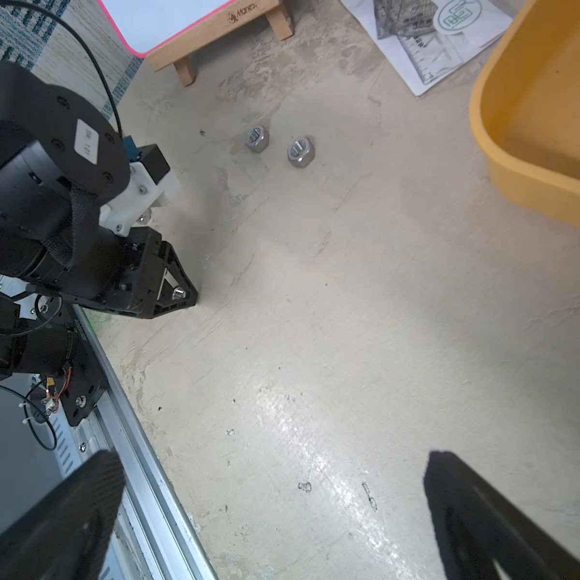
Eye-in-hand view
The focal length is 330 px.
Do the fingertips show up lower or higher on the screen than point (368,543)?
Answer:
higher
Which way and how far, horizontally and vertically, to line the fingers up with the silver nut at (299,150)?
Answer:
24 mm right, then 56 mm up
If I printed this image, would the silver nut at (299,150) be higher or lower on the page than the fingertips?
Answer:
higher
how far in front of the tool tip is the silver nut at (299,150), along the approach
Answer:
286 mm
